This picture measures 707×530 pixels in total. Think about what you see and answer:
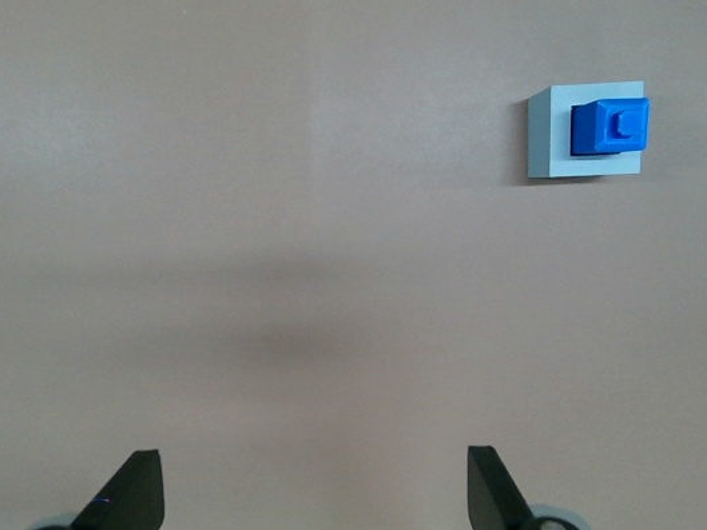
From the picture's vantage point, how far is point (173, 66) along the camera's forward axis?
603mm

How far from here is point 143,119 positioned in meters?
0.614

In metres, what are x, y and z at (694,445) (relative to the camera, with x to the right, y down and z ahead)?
(0.431, 0.229, 0.645)

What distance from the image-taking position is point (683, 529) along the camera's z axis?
26.14 inches

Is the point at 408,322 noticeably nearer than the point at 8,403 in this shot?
Yes

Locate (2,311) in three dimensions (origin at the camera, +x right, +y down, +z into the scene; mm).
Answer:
(-457, 61, 661)

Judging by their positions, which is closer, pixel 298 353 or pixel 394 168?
pixel 394 168

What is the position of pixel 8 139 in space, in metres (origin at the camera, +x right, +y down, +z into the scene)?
(-0.423, -0.154, 0.625)

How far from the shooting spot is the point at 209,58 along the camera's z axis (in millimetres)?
599

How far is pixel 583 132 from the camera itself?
0.500m

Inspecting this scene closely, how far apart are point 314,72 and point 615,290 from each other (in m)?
0.442

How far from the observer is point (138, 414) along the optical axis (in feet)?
2.212

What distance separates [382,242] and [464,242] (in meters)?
0.098

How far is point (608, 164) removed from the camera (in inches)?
20.56

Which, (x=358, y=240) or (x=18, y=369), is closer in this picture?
(x=358, y=240)

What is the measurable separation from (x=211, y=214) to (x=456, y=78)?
33.1cm

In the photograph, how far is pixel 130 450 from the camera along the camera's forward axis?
683 mm

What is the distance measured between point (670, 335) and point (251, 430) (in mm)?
538

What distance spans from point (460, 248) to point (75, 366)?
51.8cm

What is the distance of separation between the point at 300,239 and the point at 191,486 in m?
0.368

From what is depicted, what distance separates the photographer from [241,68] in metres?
0.600
